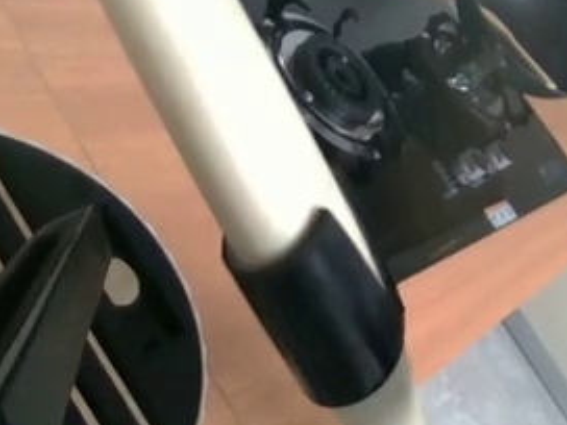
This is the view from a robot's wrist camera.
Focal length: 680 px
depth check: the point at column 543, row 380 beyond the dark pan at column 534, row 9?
Yes.

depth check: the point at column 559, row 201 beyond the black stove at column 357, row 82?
Yes.

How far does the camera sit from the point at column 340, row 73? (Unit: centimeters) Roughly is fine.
74 centimeters.

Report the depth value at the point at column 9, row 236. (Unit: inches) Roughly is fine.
8 inches.

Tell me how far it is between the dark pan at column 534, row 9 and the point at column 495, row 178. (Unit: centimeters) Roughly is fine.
41 centimeters.

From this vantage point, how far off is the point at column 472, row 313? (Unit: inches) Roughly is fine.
31 inches.

